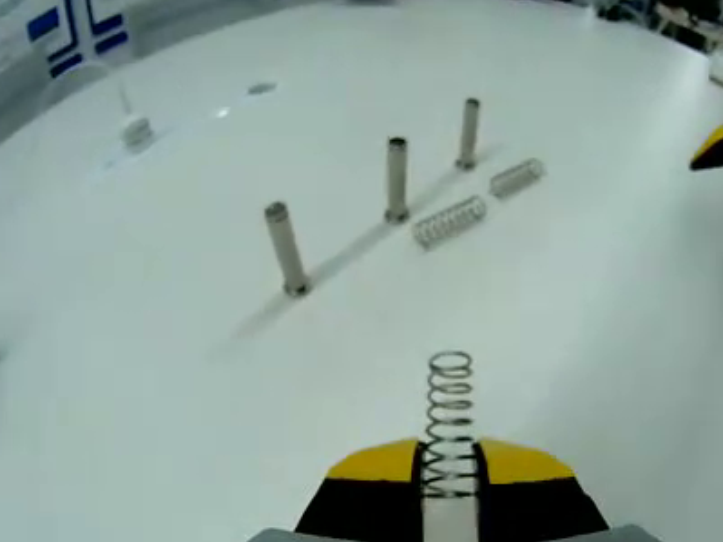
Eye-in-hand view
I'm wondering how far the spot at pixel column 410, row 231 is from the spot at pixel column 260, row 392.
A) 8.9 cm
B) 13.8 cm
B
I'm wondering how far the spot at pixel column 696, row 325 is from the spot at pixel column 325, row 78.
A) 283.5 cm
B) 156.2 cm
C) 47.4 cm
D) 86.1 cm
C
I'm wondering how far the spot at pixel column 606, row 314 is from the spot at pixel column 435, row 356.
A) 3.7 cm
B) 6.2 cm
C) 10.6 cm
C
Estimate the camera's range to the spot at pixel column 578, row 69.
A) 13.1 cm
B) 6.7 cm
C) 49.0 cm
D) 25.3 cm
C
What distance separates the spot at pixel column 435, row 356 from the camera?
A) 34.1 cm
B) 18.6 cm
B
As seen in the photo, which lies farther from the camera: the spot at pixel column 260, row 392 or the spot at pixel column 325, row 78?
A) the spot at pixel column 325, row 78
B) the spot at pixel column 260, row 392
A
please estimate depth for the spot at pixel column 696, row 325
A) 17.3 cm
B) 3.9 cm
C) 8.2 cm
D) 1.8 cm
A
